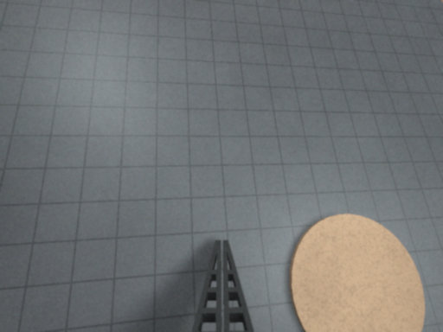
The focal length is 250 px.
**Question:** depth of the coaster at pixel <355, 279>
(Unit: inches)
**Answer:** 6.4 inches

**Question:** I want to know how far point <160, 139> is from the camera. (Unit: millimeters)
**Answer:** 177 millimeters

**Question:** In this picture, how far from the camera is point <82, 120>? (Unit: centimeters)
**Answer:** 17.3 centimeters

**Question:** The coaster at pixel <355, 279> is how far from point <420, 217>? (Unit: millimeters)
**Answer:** 79 millimeters

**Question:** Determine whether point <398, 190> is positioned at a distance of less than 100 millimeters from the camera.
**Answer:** no

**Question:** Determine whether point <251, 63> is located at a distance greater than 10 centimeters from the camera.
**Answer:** yes

